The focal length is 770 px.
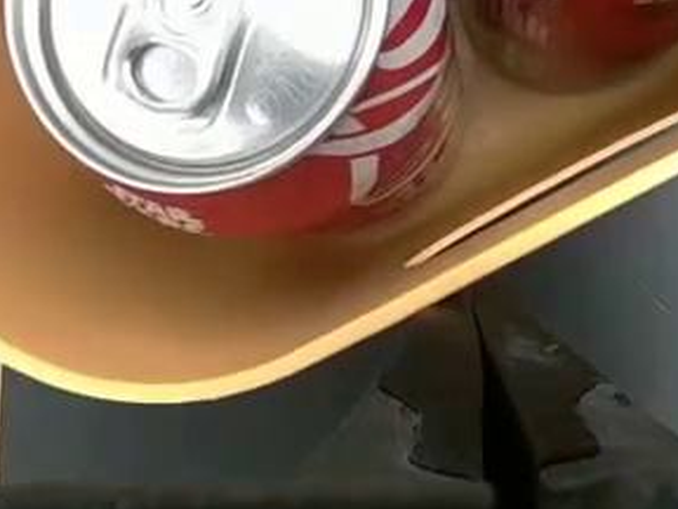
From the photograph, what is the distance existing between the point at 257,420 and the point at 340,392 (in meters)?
0.03

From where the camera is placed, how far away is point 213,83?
94mm

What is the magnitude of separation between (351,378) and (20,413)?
10.7 centimetres

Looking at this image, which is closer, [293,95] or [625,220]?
[293,95]

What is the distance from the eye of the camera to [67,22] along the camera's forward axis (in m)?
0.10

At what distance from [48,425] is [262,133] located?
185 mm

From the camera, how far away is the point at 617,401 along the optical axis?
7.1cm

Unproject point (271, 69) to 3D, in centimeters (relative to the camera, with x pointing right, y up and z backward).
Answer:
(-0.8, 2.3, -9.3)

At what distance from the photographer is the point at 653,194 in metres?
0.20

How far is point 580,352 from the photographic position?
20.8cm

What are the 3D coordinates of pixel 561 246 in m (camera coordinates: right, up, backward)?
(0.062, 0.002, -0.210)

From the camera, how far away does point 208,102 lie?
95 millimetres

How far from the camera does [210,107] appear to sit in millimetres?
95

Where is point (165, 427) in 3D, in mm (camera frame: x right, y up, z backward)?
(-52, -52, -238)

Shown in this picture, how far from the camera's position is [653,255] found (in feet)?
0.66

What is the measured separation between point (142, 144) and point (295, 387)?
0.14 meters

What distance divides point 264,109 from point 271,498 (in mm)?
65

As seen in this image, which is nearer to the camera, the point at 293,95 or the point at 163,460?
the point at 293,95

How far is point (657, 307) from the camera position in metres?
0.20
